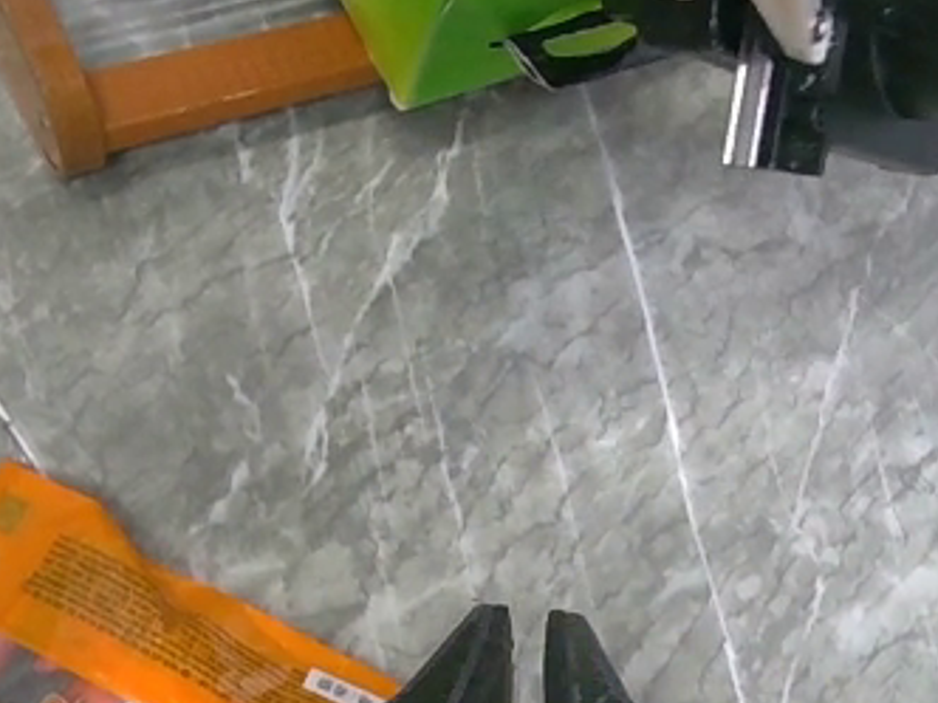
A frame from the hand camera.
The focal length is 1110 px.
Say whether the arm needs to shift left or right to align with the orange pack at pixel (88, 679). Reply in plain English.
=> Left, I think.
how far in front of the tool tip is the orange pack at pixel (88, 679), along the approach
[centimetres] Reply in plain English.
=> Approximately 4.6 centimeters.
